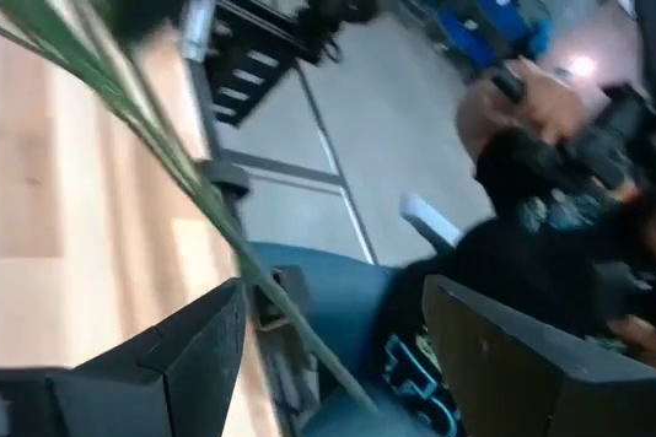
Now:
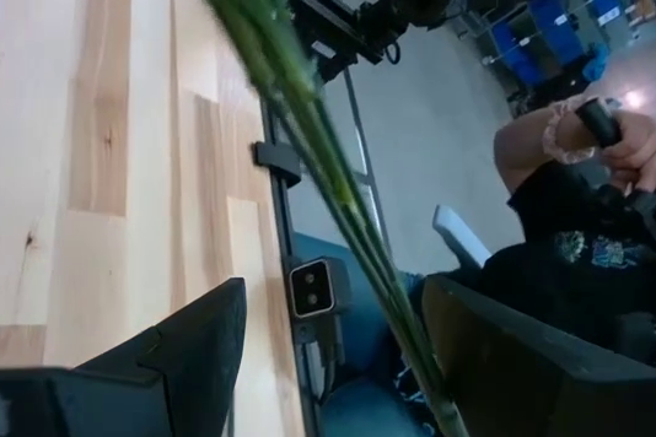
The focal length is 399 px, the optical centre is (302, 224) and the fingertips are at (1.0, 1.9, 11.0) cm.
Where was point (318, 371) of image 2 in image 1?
[291, 382]
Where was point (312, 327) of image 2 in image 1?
[280, 338]
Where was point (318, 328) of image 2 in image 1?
[285, 339]
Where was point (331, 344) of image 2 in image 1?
[298, 353]
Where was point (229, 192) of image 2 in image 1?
[174, 214]
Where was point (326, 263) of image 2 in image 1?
[280, 272]
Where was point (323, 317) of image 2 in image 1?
[287, 327]
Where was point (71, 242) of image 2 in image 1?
[3, 290]
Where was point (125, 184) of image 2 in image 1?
[58, 223]
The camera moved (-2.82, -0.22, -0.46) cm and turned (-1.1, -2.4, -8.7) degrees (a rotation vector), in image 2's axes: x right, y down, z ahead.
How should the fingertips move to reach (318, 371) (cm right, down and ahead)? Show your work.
Match in image 1: (291, 382)
Lens distortion: small
With the camera's turn undone = (291, 382) rotated by (1.1, 2.4, 8.7) degrees = (285, 371)
Shift in x = 285 - 318 = -33 px
Pixels from centre = 285 - 302 = -17 px
Depth = (focal length × move right - pixels from centre × move ahead) / shift = (399 × (-2.82) - (-17) × (-0.46)) / (-33) = (-1125.18 - 7.82) / (-33) = -1133 / (-33) = 34.3 cm
Right of the camera = (x - centre x) × depth / focal length = (318 - 302) × 34.3 / 399 = 1.4 cm
Down from the camera = (y - centre y) × depth / focal length = (371 - 224) × 34.3 / 399 = 12.6 cm
Offset = (right, down, depth) - fingertips = (1.4, 12.6, 34.3) - (1.0, 1.9, 11.0) = (0.4, 10.7, 23.3) cm
Between the fingers? no
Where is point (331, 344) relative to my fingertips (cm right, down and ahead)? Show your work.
Match in image 1: (298, 353)
Lens distortion: small
With the camera's turn undone = (298, 353) rotated by (1.1, 2.4, 8.7) degrees = (296, 344)
Shift in x = 296 - 331 = -35 px
Pixels from centre = 296 - 302 = -6 px
Depth = (focal length × move right - pixels from centre × move ahead) / shift = (399 × (-2.82) - (-6) × (-0.46)) / (-35) = (-1125.18 - 2.76) / (-35) = -1127.94 / (-35) = 32.2 cm
Right of the camera = (x - centre x) × depth / focal length = (331 - 302) × 32.2 / 399 = 2.3 cm
Down from the camera = (y - centre y) × depth / focal length = (344 - 224) × 32.2 / 399 = 9.7 cm
Offset = (right, down, depth) - fingertips = (2.3, 9.7, 32.2) - (1.0, 1.9, 11.0) = (1.3, 7.8, 21.2) cm
Between the fingers? no
